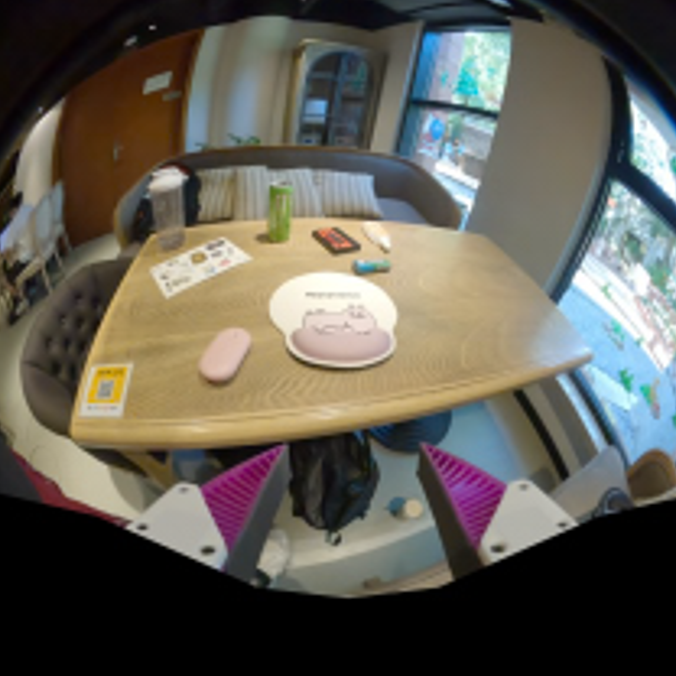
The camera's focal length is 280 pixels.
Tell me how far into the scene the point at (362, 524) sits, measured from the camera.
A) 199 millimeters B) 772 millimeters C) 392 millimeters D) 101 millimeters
B
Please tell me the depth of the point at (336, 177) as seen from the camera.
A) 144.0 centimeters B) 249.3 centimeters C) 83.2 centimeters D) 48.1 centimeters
A
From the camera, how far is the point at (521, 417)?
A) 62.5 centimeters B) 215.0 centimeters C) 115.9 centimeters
C
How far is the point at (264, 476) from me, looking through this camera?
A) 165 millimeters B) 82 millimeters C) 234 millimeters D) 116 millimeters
D
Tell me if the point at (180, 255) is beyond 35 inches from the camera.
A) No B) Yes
A
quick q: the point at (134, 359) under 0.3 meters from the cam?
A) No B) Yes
A
